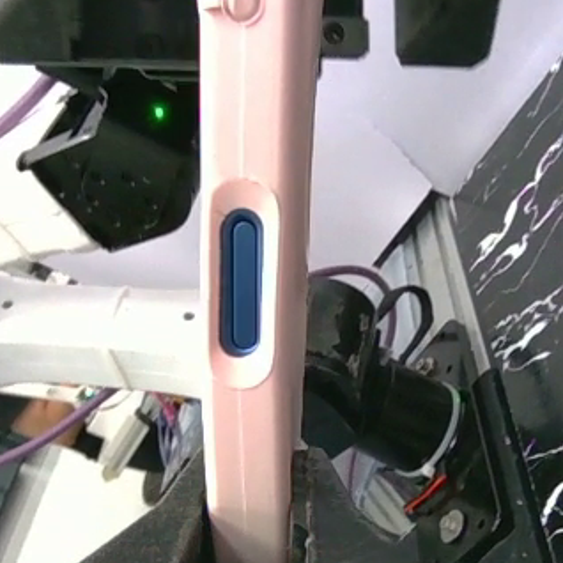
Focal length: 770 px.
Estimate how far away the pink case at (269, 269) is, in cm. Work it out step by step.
True span ≈ 1.3 cm
Endpoints: (202, 269), (307, 269)
Span in pixels = 307 - 202 = 105 px
Depth = focal length × true span / span in pixels = 770 × 1.3 / 105 = 9.5 cm
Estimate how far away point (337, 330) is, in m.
0.43
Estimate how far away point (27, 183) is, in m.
0.34
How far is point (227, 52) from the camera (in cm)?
8.9
